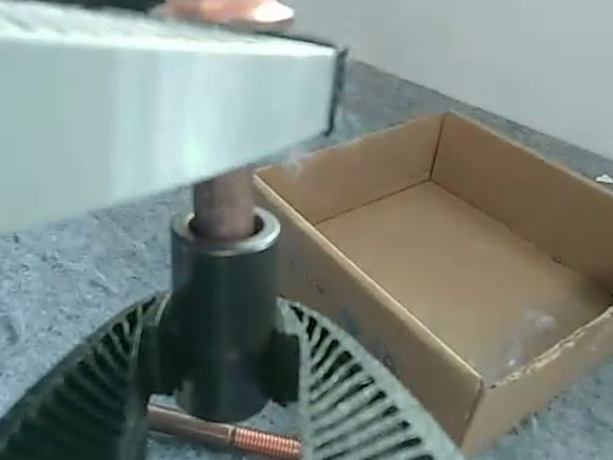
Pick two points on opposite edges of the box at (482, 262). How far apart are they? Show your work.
Physical size ~ 16.0 cm
Opposite edges: (345, 144), (599, 362)
Apparent size = sqrt((599 - 345)**2 + (362 - 144)**2) = 335 px
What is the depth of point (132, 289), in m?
0.32
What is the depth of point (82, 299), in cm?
31.4
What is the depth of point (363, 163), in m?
0.37
